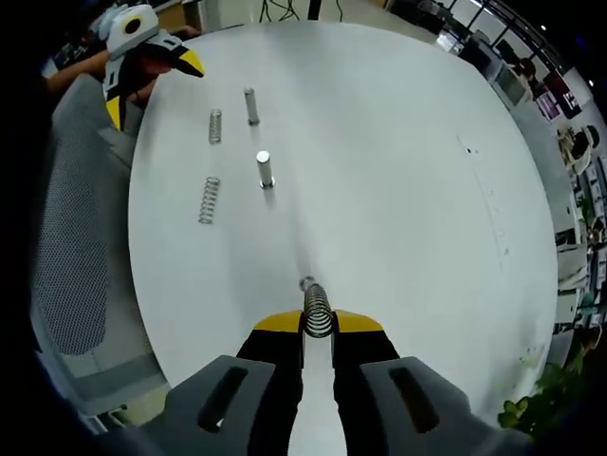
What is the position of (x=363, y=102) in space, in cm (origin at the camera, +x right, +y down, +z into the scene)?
(8.2, -19.6, 27.1)

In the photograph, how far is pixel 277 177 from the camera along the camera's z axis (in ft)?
0.729

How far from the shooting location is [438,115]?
0.298 meters

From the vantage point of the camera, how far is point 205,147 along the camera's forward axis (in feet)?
0.723

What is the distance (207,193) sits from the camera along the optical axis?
0.208m

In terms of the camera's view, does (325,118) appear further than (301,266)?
Yes

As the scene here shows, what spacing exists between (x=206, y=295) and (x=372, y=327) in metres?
0.173

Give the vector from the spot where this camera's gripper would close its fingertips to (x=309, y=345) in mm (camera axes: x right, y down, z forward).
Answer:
(-6, 64, 59)

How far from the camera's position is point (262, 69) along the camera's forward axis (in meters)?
0.266

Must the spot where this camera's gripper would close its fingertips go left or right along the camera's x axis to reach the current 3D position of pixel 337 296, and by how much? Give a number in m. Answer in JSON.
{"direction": "right", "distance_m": 0.022}

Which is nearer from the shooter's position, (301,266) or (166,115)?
(301,266)

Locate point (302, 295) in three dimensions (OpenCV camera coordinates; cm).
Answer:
(-1.0, 7.2, 19.7)

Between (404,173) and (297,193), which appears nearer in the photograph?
(297,193)

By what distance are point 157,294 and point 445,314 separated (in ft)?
1.200

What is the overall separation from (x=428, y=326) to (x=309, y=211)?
0.693ft

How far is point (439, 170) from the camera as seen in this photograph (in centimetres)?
26.1

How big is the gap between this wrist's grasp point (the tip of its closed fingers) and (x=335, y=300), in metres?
0.079

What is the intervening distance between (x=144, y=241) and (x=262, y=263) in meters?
0.157

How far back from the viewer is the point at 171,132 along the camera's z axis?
220 mm

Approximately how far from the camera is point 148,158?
20.8cm

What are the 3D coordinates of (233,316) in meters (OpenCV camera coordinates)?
(-0.081, 0.095, 0.182)

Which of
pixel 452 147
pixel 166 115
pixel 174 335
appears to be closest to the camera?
pixel 174 335

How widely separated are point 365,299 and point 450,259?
0.464 feet

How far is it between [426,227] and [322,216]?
5.48 inches

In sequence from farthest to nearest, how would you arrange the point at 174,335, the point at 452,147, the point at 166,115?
the point at 452,147 → the point at 166,115 → the point at 174,335

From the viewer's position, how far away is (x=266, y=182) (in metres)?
0.207

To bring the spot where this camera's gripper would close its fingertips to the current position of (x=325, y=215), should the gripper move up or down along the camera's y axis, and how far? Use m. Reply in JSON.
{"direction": "up", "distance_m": 0.073}
